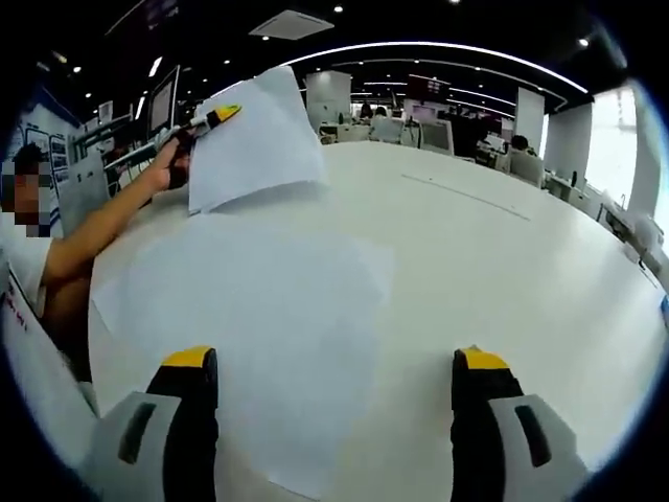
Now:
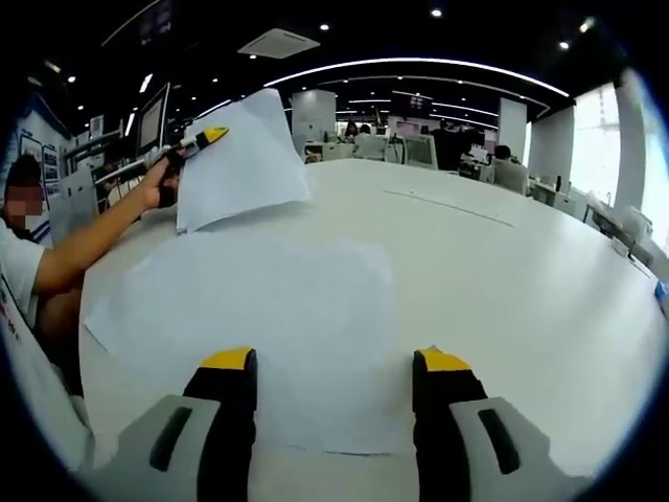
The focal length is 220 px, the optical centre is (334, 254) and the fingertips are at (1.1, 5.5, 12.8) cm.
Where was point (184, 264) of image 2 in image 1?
[195, 248]
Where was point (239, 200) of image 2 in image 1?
[252, 179]
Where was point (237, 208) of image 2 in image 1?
[250, 189]
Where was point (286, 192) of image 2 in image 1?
[301, 172]
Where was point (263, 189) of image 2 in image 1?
[277, 169]
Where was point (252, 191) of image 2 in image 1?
[265, 171]
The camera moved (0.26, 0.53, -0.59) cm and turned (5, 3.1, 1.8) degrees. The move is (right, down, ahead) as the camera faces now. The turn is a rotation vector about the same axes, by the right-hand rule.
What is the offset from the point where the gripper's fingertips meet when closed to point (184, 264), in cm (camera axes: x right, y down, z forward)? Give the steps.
Match in image 1: (195, 248)
Lens distortion: too large to triangulate
Estimated depth ≈ 20.8 cm
Right of the camera ≈ -17.1 cm
Down from the camera ≈ 1.1 cm
From the fingertips = (right, down, depth) - fingertips = (-17.1, 1.1, 20.8) - (1.1, 5.5, 12.8) = (-18.2, -4.4, 8.0) cm
Between the fingers? no
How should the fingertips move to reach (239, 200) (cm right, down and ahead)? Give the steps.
Match in image 1: (252, 179)
Lens distortion: small
Corrected for the turn = (252, 179) rotated by (-5, -3.1, -1.8) degrees = (238, 201)
Disparity in x = 238 - 239 = -1 px, too small to triangulate
Estimated depth ≈ 30.2 cm
Right of the camera ≈ -14.2 cm
Down from the camera ≈ -8.1 cm
From the fingertips = (right, down, depth) - fingertips = (-14.2, -8.1, 30.2) - (1.1, 5.5, 12.8) = (-15.3, -13.6, 17.4) cm
Between the fingers? no
